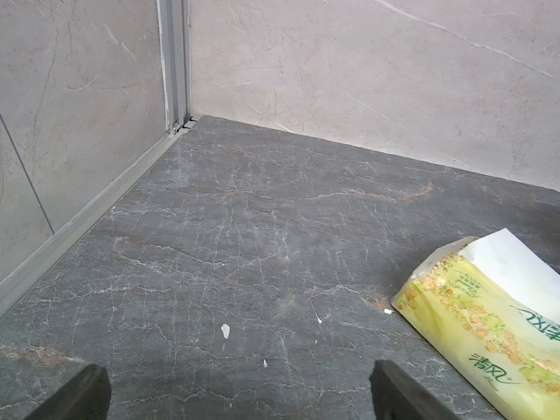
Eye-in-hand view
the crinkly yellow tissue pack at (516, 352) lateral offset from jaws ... right by 15.9 cm
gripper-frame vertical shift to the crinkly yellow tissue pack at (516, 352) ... down by 4.7 cm
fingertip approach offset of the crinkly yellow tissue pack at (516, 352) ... 5.0 cm
